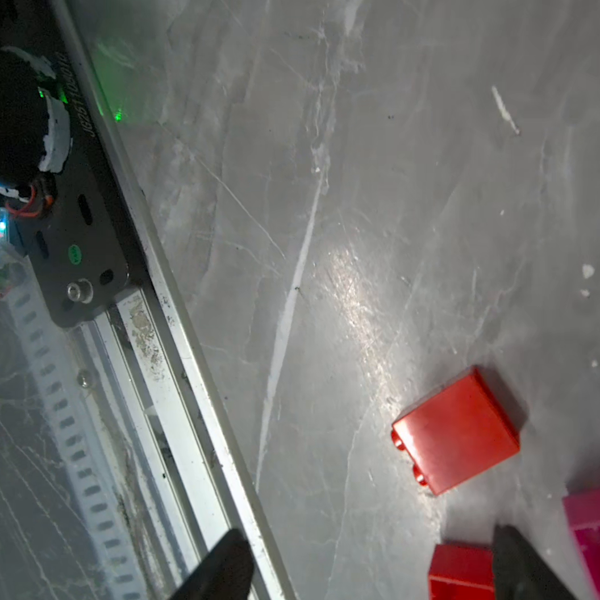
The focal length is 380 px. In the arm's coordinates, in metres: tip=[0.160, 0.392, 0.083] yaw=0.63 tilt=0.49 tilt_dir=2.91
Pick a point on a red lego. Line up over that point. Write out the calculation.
Red lego: at (457, 436)
Spot straight below the gripper: (418, 458)
Gap right in the image ≈ 0.014 m
Gap up in the image ≈ 0.009 m
Image right, in the arm's axes = (cos(yaw), sin(yaw)) = (cos(0.63), sin(0.63)) = (0.808, 0.589)
Image up, in the arm's axes = (-sin(yaw), cos(yaw)) = (-0.589, 0.808)
Move = gap right · image right + gap up · image up = 0.014 · (0.808, 0.589) + 0.009 · (-0.589, 0.808) = (0.006, 0.016) m
Goal = tip + move = (0.160, 0.392) + (0.006, 0.016) = (0.166, 0.408) m
Length of the move = √(0.006² + 0.016²) = 0.017 m
Lined up already (within 0.02 m)? 0.017 < 0.02, so yes
